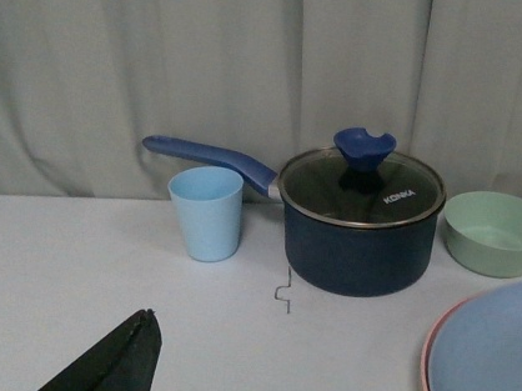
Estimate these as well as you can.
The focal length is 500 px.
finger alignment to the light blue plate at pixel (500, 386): 5.7 inches right, 9.8 inches down.
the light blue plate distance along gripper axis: 7.6 inches.
